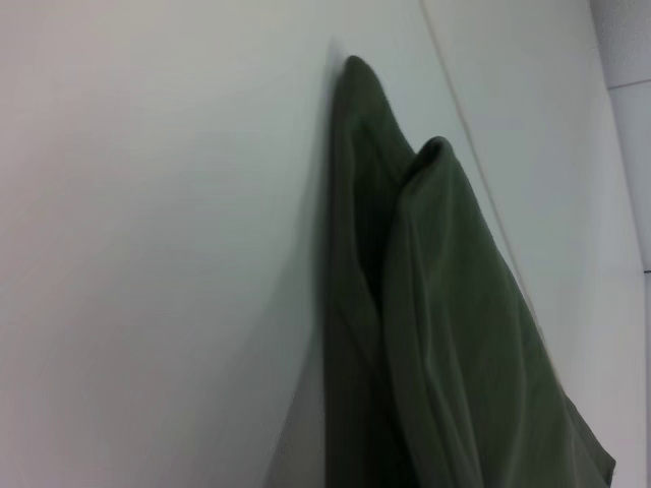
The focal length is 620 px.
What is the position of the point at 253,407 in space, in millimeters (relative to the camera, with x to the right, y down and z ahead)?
(-17, 42, 163)

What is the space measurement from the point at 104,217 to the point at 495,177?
289mm

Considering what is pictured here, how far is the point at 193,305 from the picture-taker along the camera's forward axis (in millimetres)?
148

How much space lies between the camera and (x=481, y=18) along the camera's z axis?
0.38 meters

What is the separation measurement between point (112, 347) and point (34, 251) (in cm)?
2.6

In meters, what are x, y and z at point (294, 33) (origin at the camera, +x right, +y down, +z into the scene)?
(-0.008, -0.068, 0.198)

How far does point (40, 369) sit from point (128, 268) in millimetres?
28

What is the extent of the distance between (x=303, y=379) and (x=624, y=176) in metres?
0.90

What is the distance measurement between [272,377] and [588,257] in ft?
1.74

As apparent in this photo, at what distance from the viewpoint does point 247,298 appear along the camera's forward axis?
165mm

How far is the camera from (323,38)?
21.4cm

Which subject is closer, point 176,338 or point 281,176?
point 176,338

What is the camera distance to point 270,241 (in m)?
0.18

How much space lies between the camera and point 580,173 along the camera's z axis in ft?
2.04

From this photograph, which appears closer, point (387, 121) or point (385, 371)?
point (385, 371)

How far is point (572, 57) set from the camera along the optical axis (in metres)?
0.64

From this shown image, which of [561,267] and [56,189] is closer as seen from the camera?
[56,189]

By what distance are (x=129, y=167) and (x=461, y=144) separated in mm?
229

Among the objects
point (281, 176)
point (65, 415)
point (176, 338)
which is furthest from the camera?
point (281, 176)

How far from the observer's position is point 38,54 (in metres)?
0.12

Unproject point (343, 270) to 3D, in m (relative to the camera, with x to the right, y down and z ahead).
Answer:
(0.008, 0.008, 0.200)

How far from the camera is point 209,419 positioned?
0.489ft

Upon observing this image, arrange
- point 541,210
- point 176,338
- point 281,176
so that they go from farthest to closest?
point 541,210, point 281,176, point 176,338
